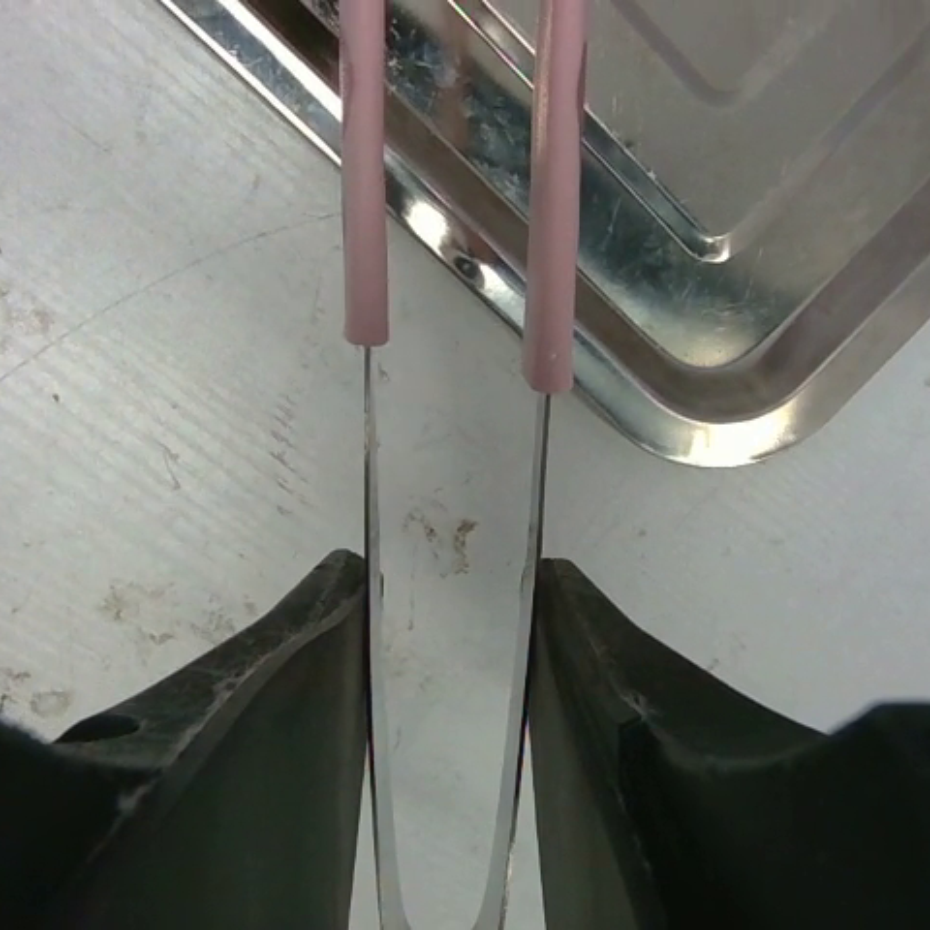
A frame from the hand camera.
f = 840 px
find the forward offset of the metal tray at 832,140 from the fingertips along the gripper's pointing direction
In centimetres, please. approx. 9.5 centimetres
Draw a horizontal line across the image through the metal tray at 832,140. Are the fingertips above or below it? below
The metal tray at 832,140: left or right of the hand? right
